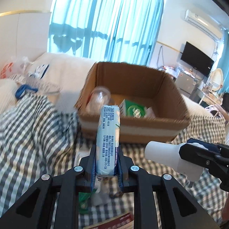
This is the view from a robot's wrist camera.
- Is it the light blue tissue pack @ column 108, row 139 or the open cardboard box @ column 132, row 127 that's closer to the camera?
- the light blue tissue pack
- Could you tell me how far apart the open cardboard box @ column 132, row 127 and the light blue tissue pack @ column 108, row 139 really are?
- ~137 millimetres
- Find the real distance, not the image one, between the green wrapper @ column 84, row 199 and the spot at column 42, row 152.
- ~144 millimetres
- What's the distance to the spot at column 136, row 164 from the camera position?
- ~266 millimetres
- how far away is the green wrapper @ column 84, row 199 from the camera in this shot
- ~162 millimetres
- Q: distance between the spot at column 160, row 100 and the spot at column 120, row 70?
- ~189 millimetres
